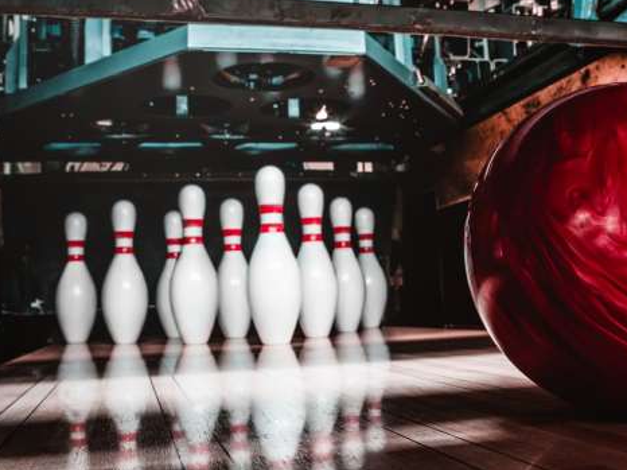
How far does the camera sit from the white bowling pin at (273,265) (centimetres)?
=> 236.1 cm, roughly.
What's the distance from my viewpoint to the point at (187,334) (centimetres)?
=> 237.6 cm.
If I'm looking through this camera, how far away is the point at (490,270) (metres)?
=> It's roughly 1.133 m from the lens.
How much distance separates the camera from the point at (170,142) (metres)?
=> Estimated at 2.633 m.
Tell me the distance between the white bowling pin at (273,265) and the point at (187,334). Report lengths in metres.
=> Roughly 0.241 m in a straight line.
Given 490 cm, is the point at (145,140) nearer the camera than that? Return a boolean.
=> true
